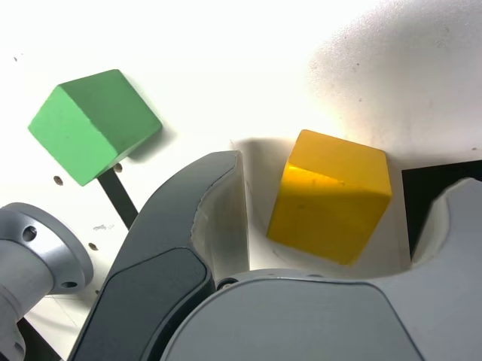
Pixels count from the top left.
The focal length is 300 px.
**Question:** The green cube seen at x=94, y=119 would linger in the frame longest under a pan in which direction, left or right?
**Answer:** left

**Question:** Moving a pointer leftward across the image, is the straight black strip seen at x=109, y=180 reached after the yellow cube seen at x=335, y=189?
**Answer:** yes

**Question:** If a zoomed-in crop is centered on the yellow cube seen at x=335, y=189 and I want it on the green cube seen at x=94, y=119 instead, which way do I slide the crop, right or left?
**Answer:** left

**Question:** Would the straight black strip seen at x=109, y=180 lead if the straight black strip seen at x=109, y=180 and the yellow cube seen at x=335, y=189 got reeled in toward the camera together?
**Answer:** no

**Question:** To move the straight black strip seen at x=109, y=180 toward the frame edge it is already nearest, should the wrist yaw left or right?
**Answer:** right

**Question:** If a cord tied at the lens exactly reached the straight black strip seen at x=109, y=180, would it be too short for the yellow cube seen at x=335, y=189?
**Answer:** no

